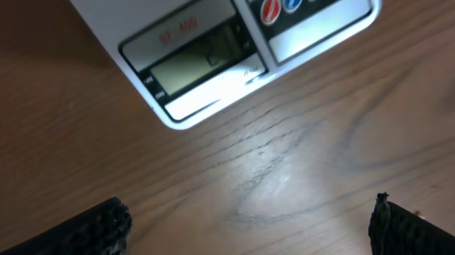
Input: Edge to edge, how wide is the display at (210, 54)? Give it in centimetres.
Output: 2.0cm
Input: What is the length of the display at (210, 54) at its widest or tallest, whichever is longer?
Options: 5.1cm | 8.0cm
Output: 5.1cm
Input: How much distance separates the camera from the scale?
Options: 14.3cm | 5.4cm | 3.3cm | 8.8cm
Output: 14.3cm
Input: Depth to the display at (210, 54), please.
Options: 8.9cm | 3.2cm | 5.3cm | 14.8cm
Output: 14.8cm
